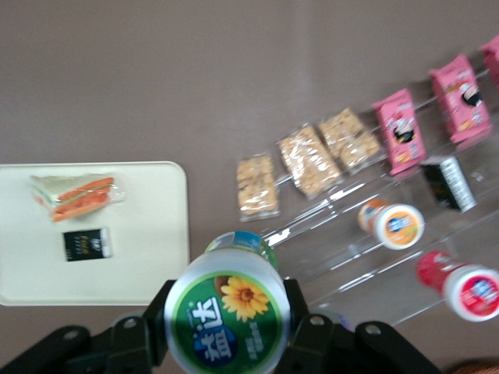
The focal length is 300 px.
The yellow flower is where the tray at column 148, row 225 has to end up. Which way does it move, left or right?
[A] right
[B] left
A
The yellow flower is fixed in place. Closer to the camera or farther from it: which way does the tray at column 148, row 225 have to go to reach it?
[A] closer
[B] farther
A
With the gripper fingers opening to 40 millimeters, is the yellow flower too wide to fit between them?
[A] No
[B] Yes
A
